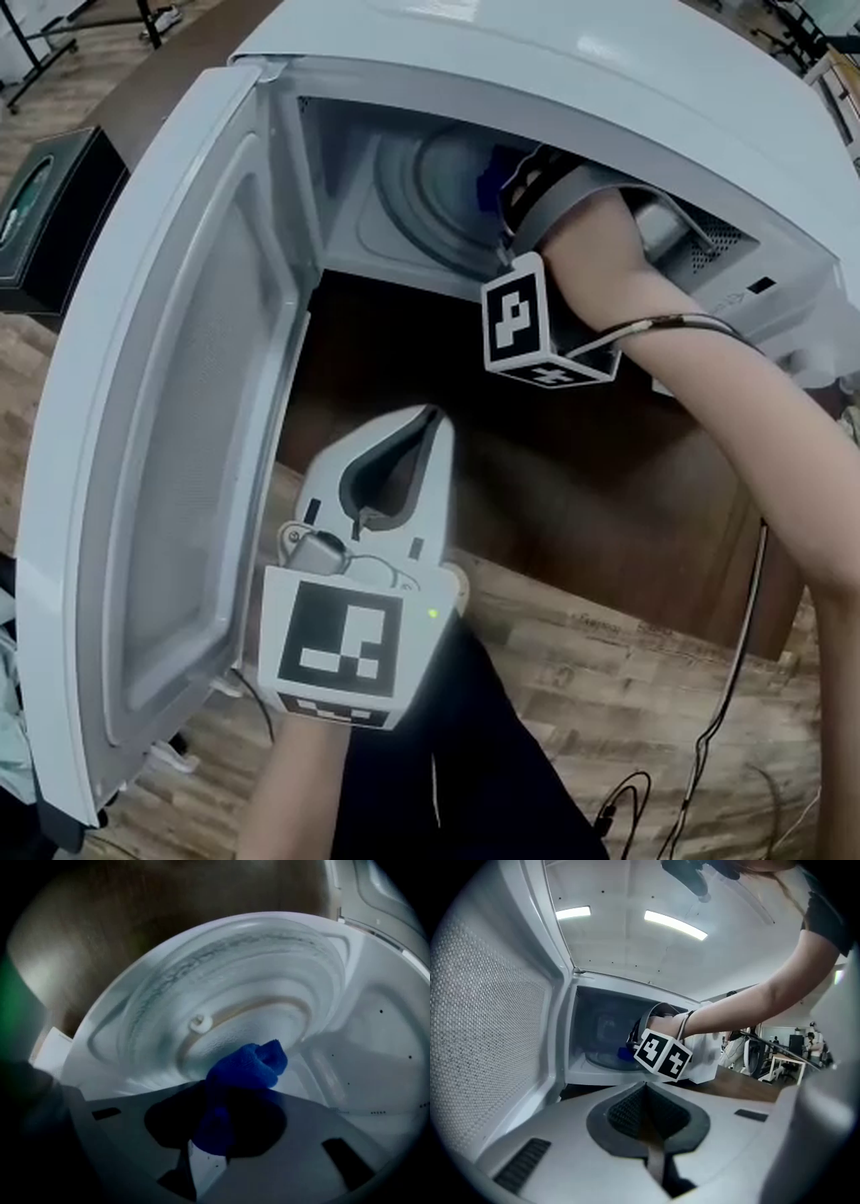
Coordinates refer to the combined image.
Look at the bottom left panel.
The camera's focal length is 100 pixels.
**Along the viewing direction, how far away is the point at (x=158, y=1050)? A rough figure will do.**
6 centimetres

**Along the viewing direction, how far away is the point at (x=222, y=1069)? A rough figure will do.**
9 centimetres

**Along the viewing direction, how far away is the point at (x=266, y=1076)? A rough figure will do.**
8 centimetres

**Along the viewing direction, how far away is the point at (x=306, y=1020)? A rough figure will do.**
9 centimetres

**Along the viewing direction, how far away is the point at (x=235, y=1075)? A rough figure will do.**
9 centimetres

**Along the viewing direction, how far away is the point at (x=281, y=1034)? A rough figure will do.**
10 centimetres

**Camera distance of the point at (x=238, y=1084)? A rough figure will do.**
9 centimetres

